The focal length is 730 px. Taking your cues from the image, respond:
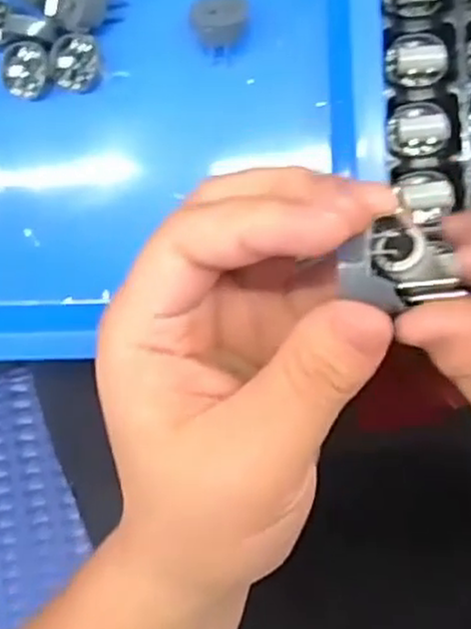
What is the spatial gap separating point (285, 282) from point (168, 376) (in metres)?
0.053

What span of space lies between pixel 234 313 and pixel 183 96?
18.9cm

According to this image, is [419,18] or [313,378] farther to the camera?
[419,18]

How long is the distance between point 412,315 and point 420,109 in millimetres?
187

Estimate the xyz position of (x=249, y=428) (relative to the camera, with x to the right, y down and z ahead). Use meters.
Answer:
(0.004, 0.030, 0.196)

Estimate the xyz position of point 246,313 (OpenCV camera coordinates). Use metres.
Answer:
(0.004, -0.001, 0.226)

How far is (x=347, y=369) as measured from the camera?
0.189 m

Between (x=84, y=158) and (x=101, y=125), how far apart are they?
2.0 cm

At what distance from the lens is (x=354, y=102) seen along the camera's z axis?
12.96 inches

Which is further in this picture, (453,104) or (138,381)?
(453,104)

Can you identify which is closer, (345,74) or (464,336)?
(464,336)

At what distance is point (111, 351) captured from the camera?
211 millimetres

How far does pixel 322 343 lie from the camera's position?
0.189 meters

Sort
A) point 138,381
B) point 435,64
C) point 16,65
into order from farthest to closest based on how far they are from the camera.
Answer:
1. point 16,65
2. point 435,64
3. point 138,381

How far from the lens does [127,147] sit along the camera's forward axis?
38.3 cm

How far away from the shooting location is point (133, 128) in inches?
14.97

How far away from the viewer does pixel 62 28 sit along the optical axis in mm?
357

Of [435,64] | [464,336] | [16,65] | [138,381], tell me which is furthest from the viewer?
[16,65]

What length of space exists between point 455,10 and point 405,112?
2.00 inches

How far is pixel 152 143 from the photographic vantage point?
1.256ft

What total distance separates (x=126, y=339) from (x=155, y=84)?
20.9cm

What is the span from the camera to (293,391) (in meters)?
0.192

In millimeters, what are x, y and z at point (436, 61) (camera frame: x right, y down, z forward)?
(92, -116, 324)
